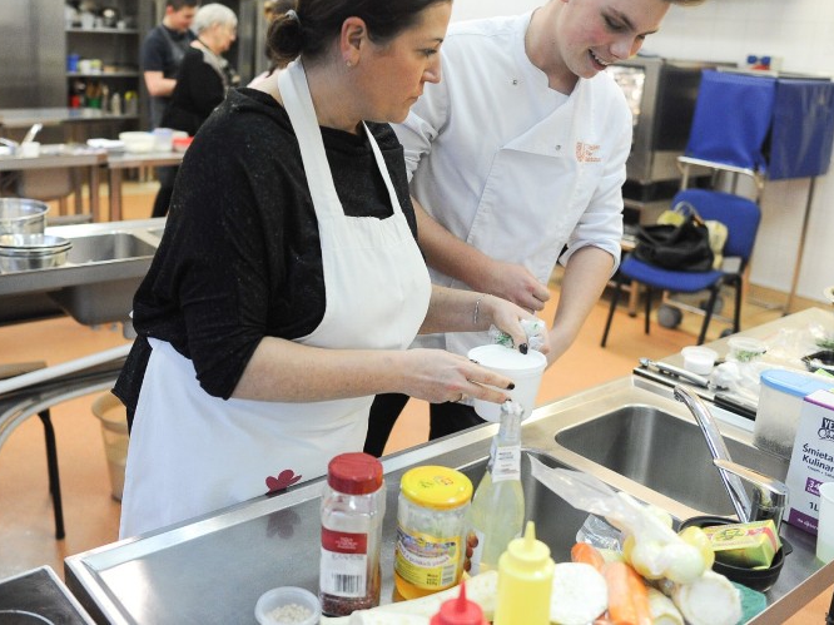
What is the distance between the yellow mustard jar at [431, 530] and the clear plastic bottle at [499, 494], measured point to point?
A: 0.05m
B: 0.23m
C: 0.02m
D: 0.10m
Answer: D
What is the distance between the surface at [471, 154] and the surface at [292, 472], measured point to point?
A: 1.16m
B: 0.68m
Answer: B
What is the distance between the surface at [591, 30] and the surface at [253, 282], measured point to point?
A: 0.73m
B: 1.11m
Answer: A
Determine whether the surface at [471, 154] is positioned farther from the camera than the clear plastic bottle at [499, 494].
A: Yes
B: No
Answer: A
